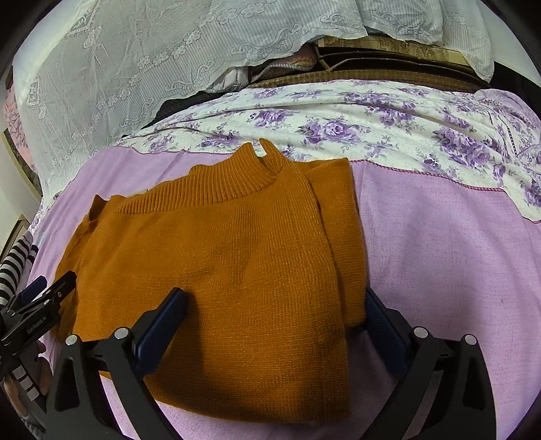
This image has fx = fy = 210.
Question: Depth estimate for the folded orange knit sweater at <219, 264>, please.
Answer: 0.114 metres

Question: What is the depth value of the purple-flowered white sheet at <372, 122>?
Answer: 0.197 metres

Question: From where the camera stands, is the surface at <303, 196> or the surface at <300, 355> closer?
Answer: the surface at <300, 355>

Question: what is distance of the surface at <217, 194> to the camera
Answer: 0.161 metres

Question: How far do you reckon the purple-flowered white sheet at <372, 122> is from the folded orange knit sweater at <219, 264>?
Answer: 0.219 metres

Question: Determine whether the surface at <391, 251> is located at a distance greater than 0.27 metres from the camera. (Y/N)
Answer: N

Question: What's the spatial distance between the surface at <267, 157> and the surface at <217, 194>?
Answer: 0.052 metres

